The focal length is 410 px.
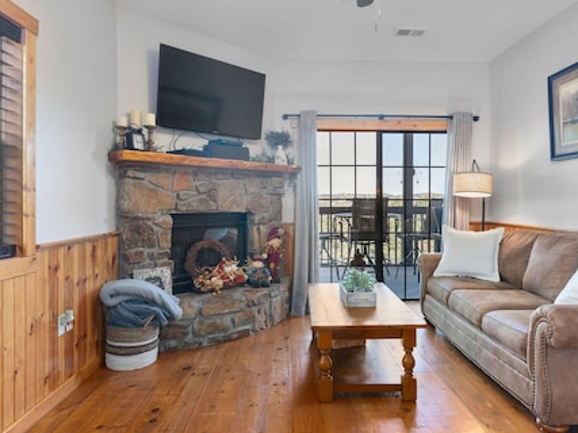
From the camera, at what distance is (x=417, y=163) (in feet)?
16.5

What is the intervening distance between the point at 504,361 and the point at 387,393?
2.38ft

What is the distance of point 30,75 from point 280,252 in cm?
282

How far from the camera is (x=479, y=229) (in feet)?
15.7

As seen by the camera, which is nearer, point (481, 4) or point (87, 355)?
point (87, 355)

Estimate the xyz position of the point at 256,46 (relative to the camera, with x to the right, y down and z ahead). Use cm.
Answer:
(-34, -177, 446)

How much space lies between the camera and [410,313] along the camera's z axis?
2632 mm

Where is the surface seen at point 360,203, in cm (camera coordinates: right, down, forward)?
(86, -14, 496)

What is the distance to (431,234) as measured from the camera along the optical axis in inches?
197

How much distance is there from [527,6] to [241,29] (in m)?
2.50

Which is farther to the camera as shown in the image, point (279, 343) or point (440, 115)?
point (440, 115)

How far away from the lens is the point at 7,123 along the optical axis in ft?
7.19

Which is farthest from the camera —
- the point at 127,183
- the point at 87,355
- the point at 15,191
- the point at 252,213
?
the point at 252,213

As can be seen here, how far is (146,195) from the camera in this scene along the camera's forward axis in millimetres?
3523

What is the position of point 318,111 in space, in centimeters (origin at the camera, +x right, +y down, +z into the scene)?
(34, -119, 481)

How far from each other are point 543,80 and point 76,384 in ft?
15.4

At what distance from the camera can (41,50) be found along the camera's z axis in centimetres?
247

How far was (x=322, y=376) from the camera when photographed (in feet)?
8.01

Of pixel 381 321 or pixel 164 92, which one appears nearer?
pixel 381 321

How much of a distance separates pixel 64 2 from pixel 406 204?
152 inches

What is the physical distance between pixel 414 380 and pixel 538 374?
2.21 feet

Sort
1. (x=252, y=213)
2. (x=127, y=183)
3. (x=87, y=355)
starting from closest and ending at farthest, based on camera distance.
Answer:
(x=87, y=355), (x=127, y=183), (x=252, y=213)

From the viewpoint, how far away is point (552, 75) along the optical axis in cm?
378
